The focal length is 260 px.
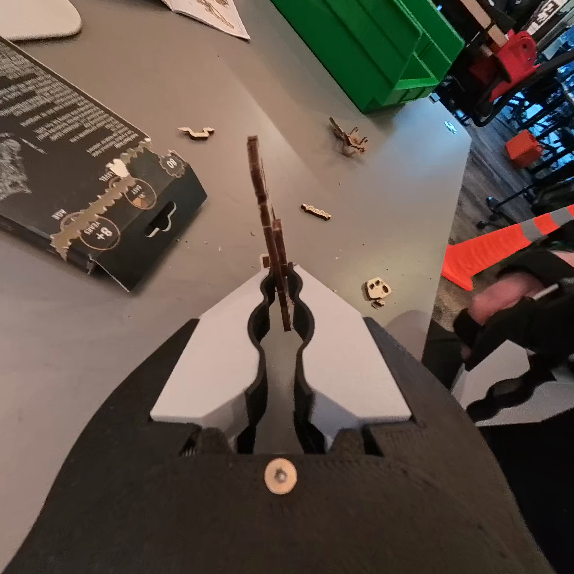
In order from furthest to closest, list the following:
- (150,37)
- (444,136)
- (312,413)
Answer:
(444,136) → (150,37) → (312,413)

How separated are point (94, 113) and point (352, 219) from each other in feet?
0.736

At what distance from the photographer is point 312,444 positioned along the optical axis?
0.534 feet

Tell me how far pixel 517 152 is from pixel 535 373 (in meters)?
5.177

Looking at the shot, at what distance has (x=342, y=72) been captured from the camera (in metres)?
0.386

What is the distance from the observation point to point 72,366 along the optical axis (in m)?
0.123

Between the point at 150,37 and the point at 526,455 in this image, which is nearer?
the point at 526,455

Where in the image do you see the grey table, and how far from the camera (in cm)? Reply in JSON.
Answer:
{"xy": [72, 337], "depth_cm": 12.8}

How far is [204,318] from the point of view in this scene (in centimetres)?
9.4

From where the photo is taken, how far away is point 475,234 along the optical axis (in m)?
2.208

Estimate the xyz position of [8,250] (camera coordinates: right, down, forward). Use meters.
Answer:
(-0.141, -0.018, 0.130)

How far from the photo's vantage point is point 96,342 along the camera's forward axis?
132 millimetres

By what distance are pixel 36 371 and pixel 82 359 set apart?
17mm

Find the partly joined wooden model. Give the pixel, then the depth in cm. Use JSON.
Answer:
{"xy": [267, 219], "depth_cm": 10.8}

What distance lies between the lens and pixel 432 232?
1.168 ft

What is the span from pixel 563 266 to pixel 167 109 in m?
0.324

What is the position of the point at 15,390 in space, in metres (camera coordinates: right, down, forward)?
(-0.119, 0.046, 0.111)

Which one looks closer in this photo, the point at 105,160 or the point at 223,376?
the point at 223,376

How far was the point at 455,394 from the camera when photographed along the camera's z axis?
0.229m
